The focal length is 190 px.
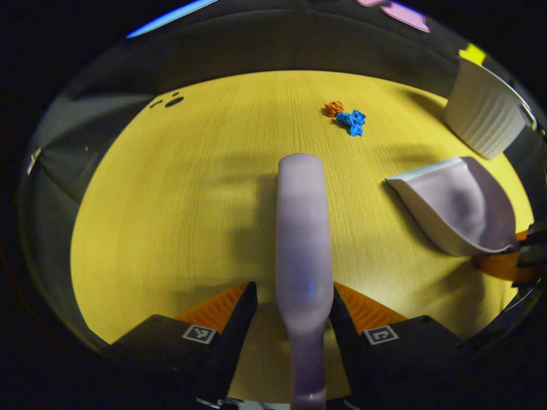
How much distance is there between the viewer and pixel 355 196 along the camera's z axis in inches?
6.64

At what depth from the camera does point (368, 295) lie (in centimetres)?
12.2

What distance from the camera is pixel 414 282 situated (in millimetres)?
118

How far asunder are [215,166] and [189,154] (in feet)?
0.179

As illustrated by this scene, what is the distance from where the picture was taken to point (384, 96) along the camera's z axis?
27.2cm

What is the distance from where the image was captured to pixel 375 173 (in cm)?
17.9

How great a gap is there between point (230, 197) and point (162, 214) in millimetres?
85

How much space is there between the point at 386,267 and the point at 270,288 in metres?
0.105

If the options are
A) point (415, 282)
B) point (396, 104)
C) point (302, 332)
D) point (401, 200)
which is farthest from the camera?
point (396, 104)

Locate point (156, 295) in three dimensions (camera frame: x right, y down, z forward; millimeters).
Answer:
(-123, 102, 136)

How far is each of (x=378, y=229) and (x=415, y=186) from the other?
3.21 inches

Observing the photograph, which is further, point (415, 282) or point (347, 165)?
point (347, 165)

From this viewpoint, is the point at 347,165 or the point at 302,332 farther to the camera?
the point at 347,165

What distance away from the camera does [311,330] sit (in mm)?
86

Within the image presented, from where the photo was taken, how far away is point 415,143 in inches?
7.91

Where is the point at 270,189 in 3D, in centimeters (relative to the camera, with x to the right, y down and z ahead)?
(-0.3, -1.8, 18.0)

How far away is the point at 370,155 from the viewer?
193 millimetres

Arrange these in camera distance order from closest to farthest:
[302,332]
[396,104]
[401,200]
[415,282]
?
1. [302,332]
2. [415,282]
3. [401,200]
4. [396,104]

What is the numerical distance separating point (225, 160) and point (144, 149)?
0.178 m

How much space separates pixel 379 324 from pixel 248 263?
113mm

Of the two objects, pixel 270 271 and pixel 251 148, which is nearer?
pixel 270 271

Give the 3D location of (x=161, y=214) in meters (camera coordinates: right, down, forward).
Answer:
(-0.127, 0.011, 0.179)

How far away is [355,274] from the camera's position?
0.133m
